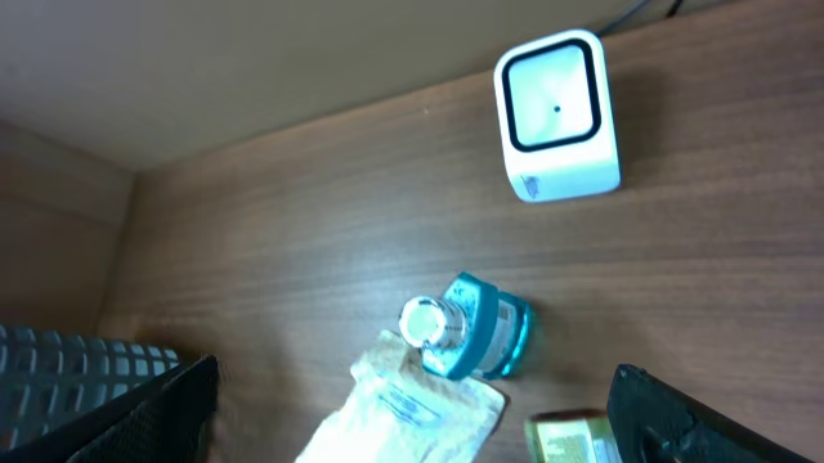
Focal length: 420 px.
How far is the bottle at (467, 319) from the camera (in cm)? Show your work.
Real size ≈ 6.7 cm
Opposite edges: (441, 376), (485, 282)
Apparent size = √((485 - 441)² + (376 - 282)²) = 104 px
Depth = focal length · real size / apparent size = 420 · 6.7 / 104 = 27.1 cm
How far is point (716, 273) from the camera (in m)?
0.322
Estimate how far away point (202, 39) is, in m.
0.469
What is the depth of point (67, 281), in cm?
70.8
